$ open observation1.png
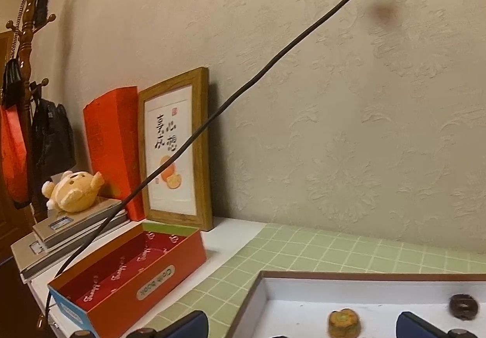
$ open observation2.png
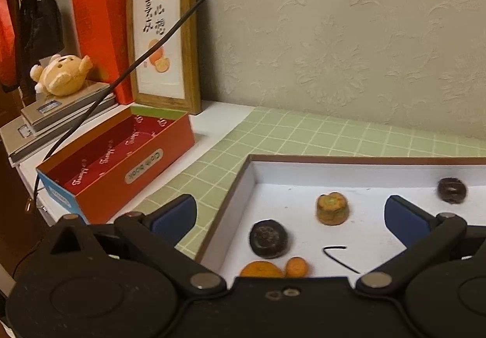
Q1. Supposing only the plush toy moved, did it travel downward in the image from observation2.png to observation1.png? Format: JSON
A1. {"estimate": "yes"}

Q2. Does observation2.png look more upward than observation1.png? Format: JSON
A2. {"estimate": "no"}

